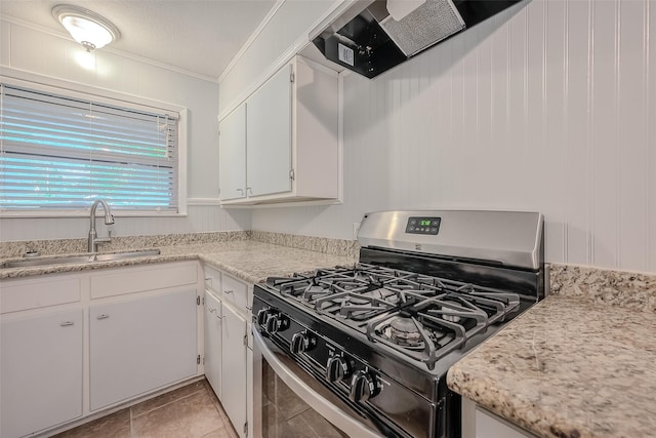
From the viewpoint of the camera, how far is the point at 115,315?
1739 mm

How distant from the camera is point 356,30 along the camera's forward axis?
1.16 m

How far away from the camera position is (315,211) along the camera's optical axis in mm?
1950

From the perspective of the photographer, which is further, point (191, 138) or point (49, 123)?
point (191, 138)

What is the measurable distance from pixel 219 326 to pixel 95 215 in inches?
53.3

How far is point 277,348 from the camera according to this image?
37.3 inches

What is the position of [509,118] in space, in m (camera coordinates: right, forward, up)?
(0.65, 1.02, 0.36)

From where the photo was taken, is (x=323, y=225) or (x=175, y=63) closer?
(x=323, y=225)

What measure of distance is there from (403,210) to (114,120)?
7.84ft

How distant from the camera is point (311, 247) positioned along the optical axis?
197 cm

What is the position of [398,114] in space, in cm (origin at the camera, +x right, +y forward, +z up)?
(34, 140, 51)

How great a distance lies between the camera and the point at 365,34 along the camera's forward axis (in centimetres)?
120

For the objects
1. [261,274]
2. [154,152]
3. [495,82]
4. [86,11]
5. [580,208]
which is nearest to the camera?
[580,208]

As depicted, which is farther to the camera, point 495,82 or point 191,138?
point 191,138

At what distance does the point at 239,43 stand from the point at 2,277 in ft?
6.77

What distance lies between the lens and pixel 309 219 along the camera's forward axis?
202 centimetres

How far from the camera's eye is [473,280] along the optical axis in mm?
1009

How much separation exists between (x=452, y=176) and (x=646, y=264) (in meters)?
0.61

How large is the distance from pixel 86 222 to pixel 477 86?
104 inches

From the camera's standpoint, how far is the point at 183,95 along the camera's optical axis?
2.59 meters

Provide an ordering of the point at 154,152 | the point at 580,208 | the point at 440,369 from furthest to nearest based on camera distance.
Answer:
the point at 154,152 → the point at 580,208 → the point at 440,369

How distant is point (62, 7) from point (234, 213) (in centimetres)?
181

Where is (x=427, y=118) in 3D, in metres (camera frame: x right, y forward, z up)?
(0.44, 1.27, 0.45)
